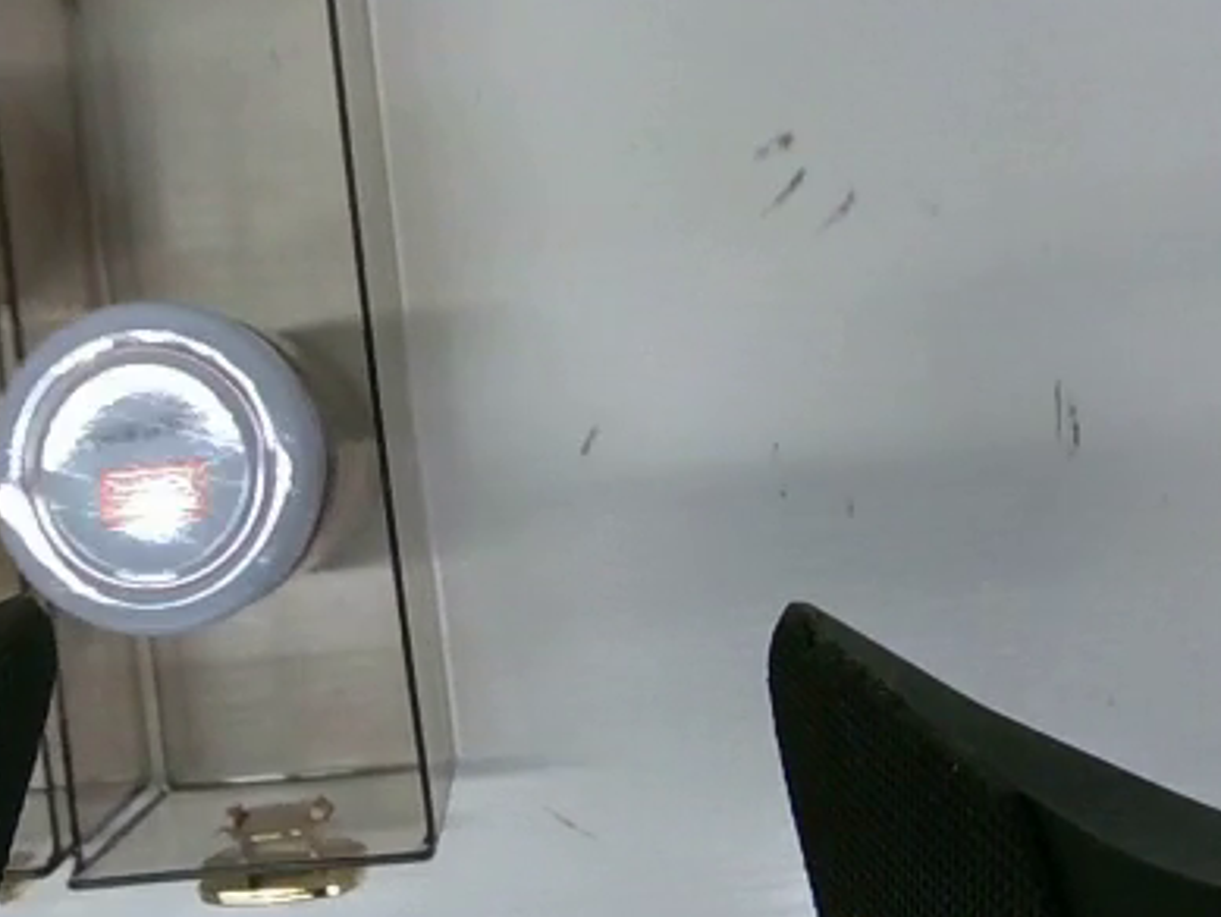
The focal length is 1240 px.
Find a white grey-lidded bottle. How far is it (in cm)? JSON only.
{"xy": [164, 466], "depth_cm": 22.1}
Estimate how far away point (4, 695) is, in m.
0.134
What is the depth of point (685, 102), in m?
0.308
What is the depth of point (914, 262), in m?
0.304
